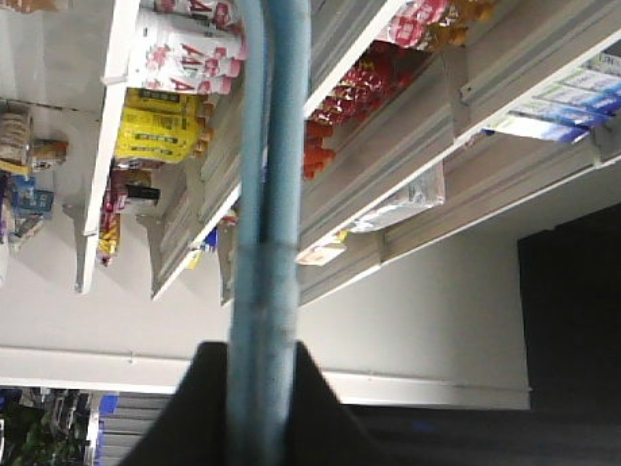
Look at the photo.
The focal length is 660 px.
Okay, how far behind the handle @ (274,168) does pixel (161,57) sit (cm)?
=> 98.4 cm.
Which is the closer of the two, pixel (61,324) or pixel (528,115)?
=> Pixel (528,115) is nearer the lens.
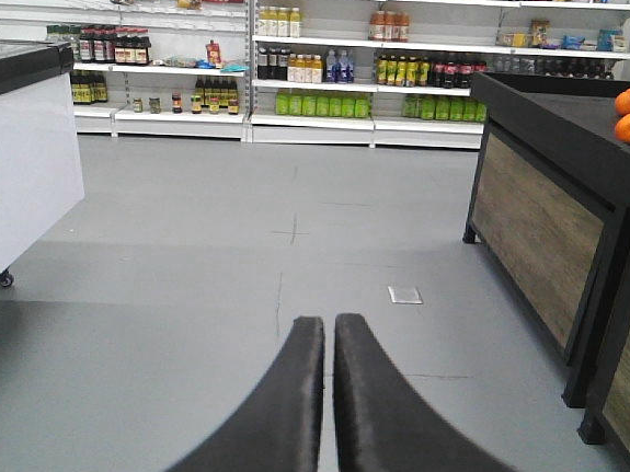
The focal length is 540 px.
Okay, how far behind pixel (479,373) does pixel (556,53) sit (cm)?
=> 211.1 cm.
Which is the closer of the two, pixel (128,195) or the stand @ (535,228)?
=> The stand @ (535,228) is nearer the lens.
